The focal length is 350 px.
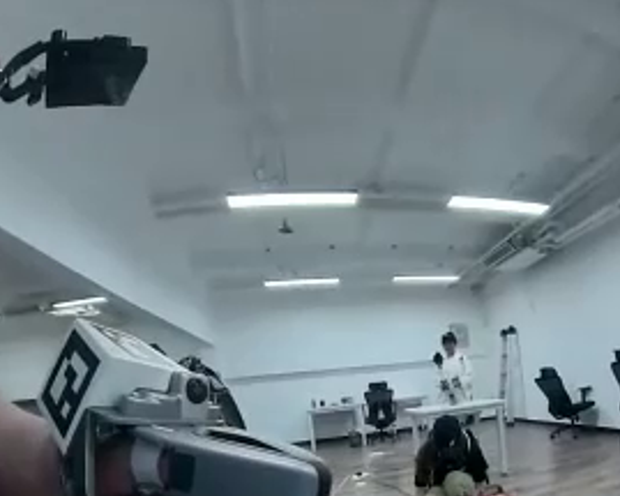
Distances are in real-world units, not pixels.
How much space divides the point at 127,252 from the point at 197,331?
6.568 ft

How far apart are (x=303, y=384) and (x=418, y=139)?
397.0 cm

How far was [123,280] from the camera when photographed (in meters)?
3.71

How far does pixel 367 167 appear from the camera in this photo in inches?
167.37

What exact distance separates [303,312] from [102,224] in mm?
3387

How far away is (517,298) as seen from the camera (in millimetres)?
5278

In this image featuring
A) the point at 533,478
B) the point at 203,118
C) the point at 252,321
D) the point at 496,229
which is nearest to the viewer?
the point at 533,478

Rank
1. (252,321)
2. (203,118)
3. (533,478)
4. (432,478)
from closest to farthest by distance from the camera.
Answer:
(432,478) < (533,478) < (203,118) < (252,321)

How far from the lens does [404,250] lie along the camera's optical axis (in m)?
5.73

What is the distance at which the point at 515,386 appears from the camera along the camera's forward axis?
490.4cm

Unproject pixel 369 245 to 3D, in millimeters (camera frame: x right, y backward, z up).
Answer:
(926, -5630, 55)

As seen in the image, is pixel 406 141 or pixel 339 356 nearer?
pixel 406 141

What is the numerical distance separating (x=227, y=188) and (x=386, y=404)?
155.73 inches

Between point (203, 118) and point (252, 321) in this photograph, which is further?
point (252, 321)

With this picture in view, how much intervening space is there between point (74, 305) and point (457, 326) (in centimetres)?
647.7

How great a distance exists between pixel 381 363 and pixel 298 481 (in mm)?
5734

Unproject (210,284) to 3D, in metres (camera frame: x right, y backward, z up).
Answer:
(-1.669, -6.087, -0.567)

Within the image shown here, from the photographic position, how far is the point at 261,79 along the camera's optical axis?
325.5cm

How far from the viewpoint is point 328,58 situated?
3073mm

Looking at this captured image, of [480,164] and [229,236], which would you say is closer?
[480,164]

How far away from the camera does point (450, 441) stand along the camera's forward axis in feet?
5.43

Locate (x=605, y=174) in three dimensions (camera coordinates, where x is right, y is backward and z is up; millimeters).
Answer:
(3053, -3130, 1052)

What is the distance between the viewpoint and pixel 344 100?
3456 mm
